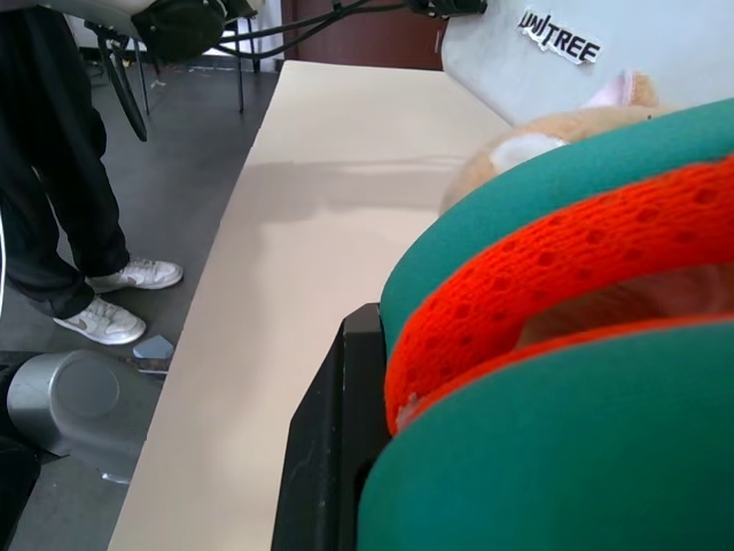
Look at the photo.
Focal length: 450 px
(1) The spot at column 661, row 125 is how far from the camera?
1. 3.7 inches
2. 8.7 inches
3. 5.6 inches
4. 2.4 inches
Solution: 4
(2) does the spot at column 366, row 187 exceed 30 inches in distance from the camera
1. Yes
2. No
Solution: 2
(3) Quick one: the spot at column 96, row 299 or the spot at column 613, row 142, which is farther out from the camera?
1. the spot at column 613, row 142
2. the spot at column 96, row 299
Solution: 2
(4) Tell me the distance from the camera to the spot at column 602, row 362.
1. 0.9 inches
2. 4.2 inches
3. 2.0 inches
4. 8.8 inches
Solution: 3
